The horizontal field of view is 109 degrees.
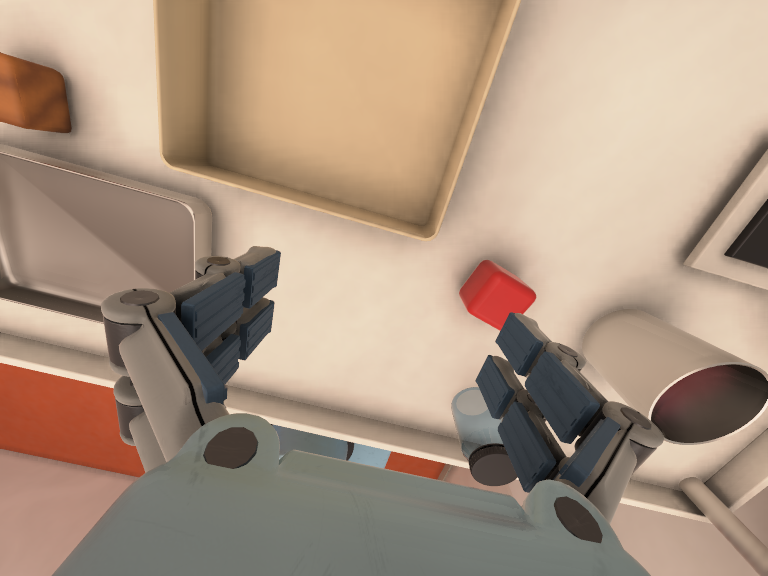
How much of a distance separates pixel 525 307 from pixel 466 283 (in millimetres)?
60

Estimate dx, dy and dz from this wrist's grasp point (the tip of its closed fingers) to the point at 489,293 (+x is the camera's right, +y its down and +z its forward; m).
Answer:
(0.094, -0.013, 0.101)

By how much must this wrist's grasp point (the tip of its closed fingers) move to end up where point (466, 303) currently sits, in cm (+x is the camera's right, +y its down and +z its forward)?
(7.9, -0.3, 11.8)

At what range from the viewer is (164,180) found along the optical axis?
0.884 feet

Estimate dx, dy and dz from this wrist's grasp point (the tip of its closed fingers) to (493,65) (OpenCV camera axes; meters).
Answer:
(0.069, -0.162, 0.029)

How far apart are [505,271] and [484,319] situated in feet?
0.165

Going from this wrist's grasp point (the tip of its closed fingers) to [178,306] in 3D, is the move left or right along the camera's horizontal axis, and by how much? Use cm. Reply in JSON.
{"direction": "left", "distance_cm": 6.4}

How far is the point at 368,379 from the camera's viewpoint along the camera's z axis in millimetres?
355

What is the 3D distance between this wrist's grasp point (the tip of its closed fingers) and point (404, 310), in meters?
0.168

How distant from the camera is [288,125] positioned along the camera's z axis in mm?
243

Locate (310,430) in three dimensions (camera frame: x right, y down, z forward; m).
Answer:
(-0.093, 0.181, 0.347)

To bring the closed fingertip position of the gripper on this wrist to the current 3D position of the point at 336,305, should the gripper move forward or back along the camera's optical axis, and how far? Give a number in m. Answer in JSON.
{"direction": "forward", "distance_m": 0.168}

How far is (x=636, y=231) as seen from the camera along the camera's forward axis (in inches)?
10.65

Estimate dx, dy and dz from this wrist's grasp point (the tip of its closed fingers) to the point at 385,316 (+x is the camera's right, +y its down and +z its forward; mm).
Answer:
(0, 15, 171)

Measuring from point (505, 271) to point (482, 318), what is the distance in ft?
0.165

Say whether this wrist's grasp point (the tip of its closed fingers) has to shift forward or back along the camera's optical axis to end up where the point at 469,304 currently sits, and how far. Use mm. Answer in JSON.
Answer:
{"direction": "forward", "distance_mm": 112}

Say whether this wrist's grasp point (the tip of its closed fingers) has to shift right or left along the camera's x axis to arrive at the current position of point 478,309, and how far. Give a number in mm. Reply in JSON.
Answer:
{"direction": "right", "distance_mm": 86}

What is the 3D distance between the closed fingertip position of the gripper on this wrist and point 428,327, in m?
0.183

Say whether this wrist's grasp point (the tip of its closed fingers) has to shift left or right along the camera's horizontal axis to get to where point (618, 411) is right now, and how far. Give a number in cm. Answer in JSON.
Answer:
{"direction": "right", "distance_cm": 7.1}

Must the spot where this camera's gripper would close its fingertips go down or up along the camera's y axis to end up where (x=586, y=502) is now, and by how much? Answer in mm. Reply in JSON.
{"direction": "down", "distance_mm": 24}
